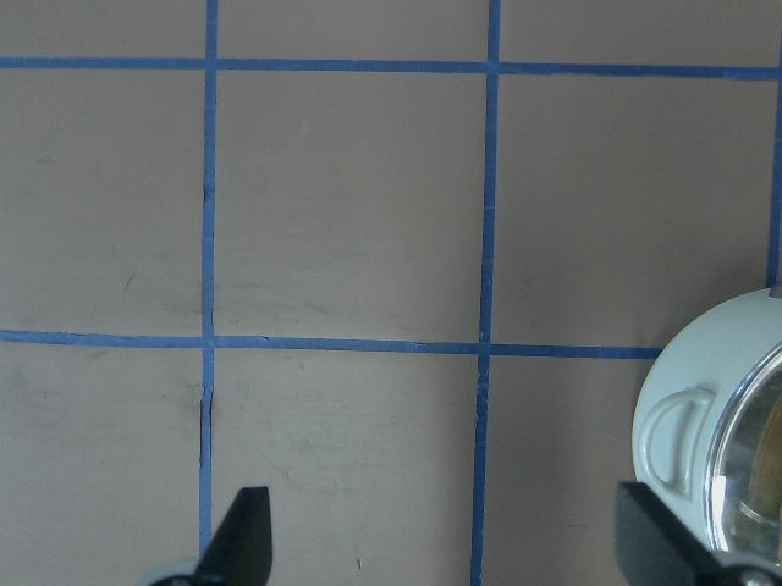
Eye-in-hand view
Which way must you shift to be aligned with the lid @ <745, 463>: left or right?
right
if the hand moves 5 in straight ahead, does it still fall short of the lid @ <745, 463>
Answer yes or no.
yes
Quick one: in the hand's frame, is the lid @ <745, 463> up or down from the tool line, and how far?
2.9 in down
